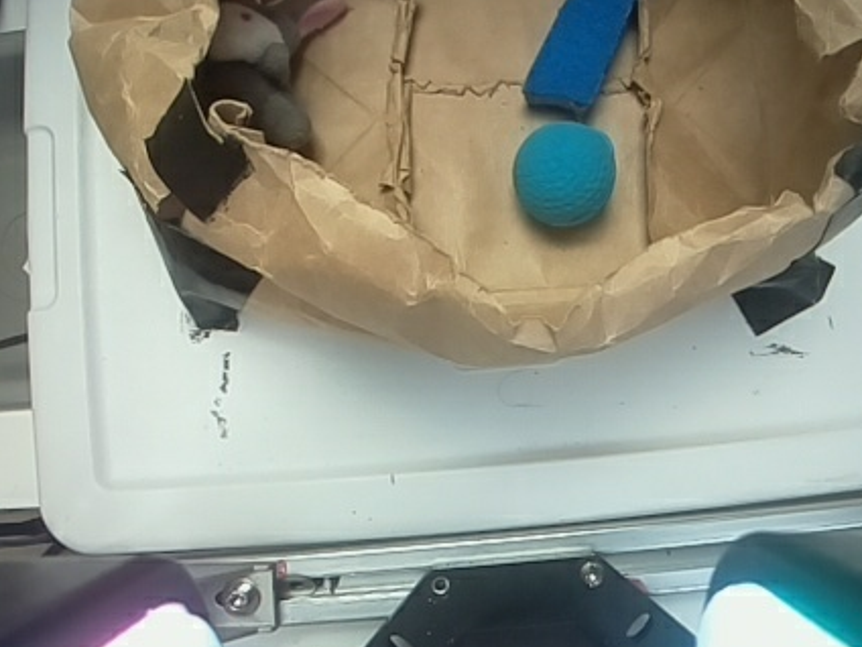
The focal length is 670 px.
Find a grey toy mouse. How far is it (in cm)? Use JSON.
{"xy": [259, 68], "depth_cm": 25.8}
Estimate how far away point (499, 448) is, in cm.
27.8
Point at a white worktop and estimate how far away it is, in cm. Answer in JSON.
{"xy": [490, 434], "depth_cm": 27.8}
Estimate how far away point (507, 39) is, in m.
0.29
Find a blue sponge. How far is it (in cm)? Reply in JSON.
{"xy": [588, 35], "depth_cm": 26.9}
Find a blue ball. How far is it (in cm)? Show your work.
Position in the image: (564, 175)
Endpoints: (564, 123), (564, 230)
Size in the image = 230 - 123 = 107 px
Real size ≈ 4.2 cm
Distance from the camera = focal length · real size / size in the image = 670 · 4.2 / 107 = 26.3 cm
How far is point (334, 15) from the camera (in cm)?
28.3
